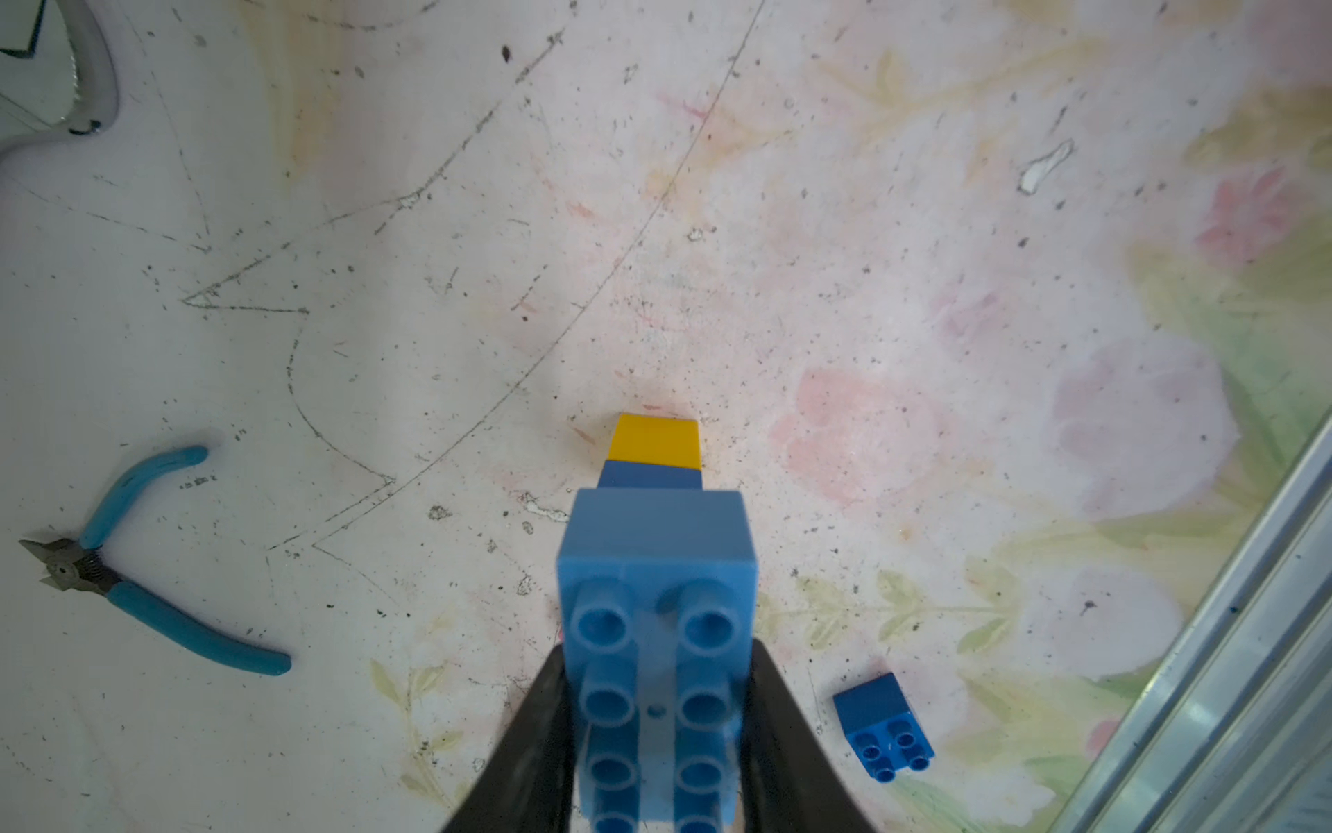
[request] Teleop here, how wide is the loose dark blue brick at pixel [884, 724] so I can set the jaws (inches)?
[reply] My estimate is 1.2 inches.
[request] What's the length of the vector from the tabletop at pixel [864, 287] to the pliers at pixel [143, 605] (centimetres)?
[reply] I'd say 35.4 centimetres.
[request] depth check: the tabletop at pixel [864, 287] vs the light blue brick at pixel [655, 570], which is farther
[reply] I'd go with the tabletop.
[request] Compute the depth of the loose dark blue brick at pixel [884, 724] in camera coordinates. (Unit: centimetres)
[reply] Around 21.1 centimetres.
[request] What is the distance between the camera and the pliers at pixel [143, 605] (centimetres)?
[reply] About 22.6 centimetres.
